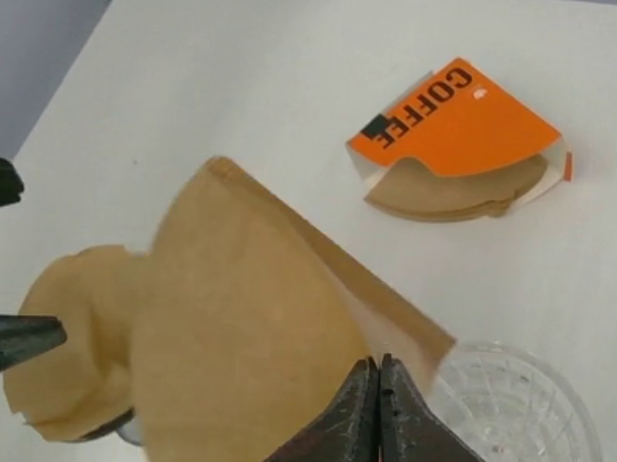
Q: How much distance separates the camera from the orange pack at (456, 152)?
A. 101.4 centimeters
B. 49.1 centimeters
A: B
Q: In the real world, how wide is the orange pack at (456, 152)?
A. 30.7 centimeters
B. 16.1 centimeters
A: B
